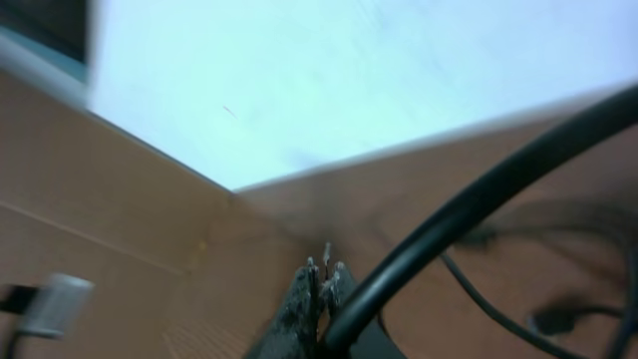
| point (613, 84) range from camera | 9.2 in |
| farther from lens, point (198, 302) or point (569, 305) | point (198, 302) |
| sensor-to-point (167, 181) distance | 28.9 in |
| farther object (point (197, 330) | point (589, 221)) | point (197, 330) |
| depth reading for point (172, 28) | 13.8 in |
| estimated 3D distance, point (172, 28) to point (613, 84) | 15.9 in |
